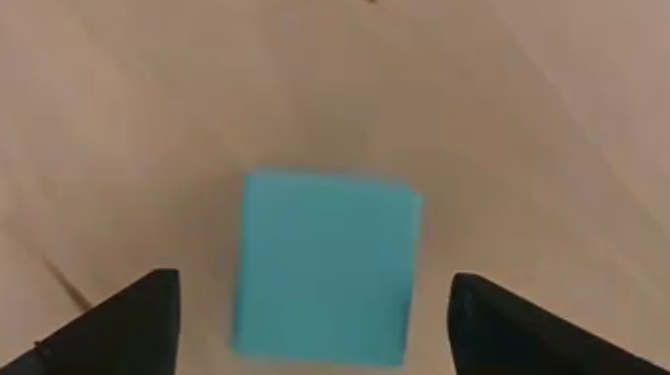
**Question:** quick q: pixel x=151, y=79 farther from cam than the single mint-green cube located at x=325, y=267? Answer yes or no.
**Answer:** Yes.

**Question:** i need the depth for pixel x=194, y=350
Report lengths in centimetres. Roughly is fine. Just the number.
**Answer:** 14

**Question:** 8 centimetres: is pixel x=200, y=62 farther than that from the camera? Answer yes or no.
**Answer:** Yes.

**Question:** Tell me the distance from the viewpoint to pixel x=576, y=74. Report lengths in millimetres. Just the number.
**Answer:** 152

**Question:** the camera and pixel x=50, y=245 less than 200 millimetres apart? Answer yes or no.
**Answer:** Yes.

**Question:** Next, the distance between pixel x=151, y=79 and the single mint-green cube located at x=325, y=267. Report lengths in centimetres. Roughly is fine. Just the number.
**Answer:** 6

